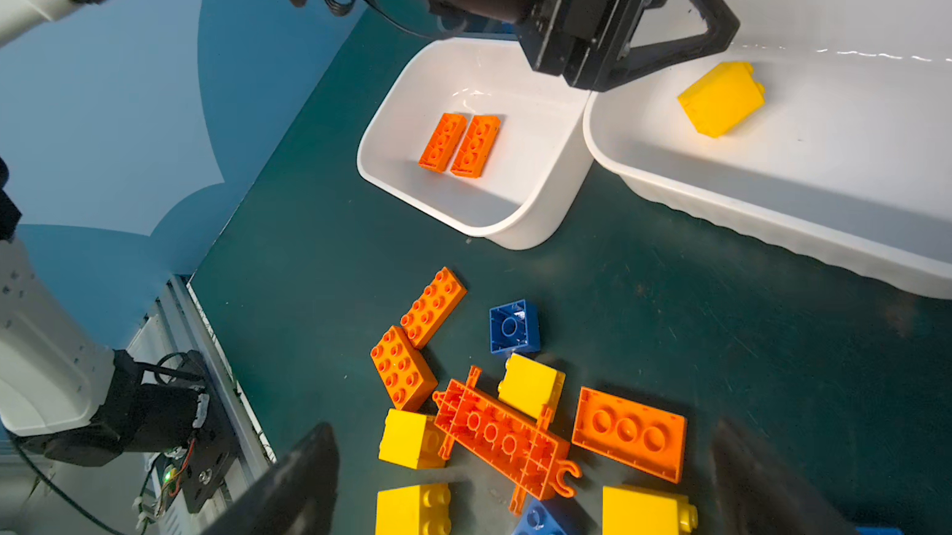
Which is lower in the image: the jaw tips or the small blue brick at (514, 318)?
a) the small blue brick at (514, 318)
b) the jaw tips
b
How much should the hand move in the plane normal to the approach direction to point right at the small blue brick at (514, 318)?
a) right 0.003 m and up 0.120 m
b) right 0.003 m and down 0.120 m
b
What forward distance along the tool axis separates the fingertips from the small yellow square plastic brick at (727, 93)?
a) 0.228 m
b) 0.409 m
a
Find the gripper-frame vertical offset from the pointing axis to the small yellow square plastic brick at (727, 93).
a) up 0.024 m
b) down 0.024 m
a
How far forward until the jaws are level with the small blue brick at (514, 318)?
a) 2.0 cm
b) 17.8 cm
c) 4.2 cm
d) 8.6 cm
b
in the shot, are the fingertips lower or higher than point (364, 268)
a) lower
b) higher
a
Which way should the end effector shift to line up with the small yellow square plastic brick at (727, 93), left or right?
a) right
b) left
a
